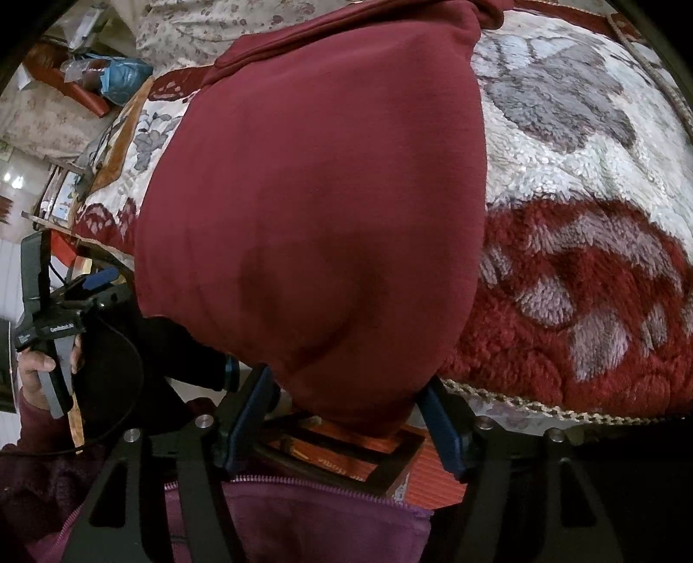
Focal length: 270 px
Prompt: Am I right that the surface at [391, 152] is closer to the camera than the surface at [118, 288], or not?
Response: yep

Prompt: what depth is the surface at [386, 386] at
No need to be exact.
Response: 11 centimetres

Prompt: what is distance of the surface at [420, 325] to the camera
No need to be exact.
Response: 9 centimetres

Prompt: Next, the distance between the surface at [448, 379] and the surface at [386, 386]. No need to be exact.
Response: 3 centimetres

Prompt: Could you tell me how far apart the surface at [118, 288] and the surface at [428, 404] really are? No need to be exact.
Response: 28 centimetres

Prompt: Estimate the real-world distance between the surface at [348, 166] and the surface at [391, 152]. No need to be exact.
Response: 2 centimetres

